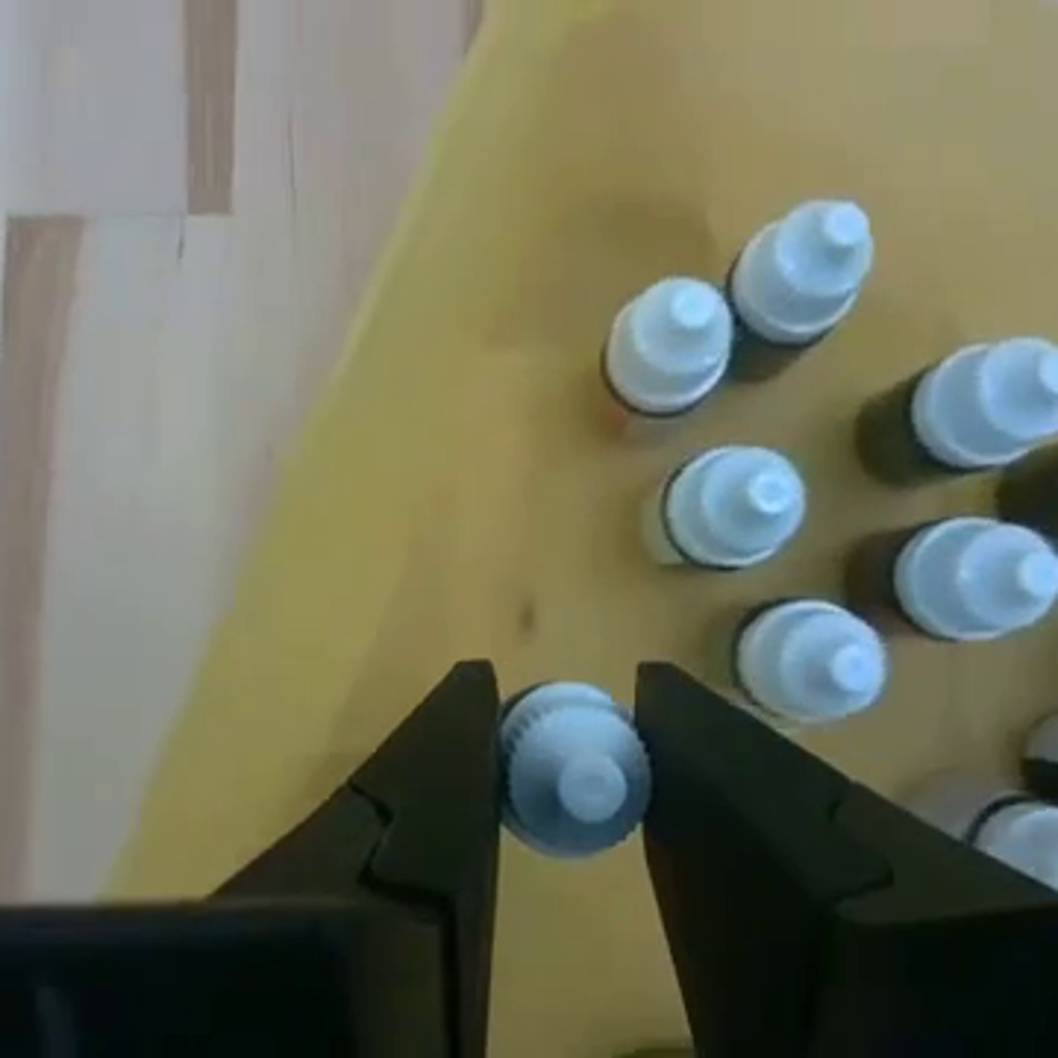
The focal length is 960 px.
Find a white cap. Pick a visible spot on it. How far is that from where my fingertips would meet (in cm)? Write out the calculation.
Where the fingertips would meet: at (565, 696), depth ≈ 10.9 cm
White cap: at (977, 568), depth ≈ 13.0 cm
Forward = object depth - fingertip depth = 13.0 - 10.9 = 2.1 cm
Right of the fingertips ≈ 5.9 cm
Down from the fingertips ≈ -1.4 cm
Distance = √(forward² + right² + down²) = √(2.1² + 5.9² + (-1.4)²) = 6.4 cm
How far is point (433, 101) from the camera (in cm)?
18.1
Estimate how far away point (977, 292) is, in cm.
17.4
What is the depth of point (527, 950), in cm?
16.7
